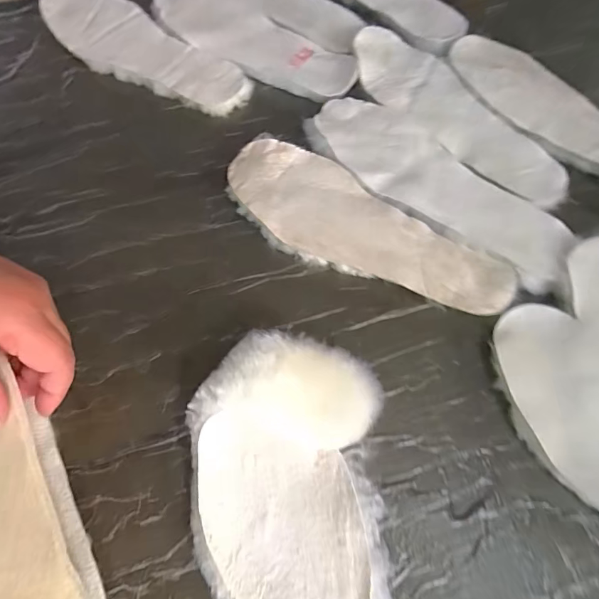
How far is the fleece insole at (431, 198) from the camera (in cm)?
36.1
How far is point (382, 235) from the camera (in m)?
0.337
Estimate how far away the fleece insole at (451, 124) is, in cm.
40.0
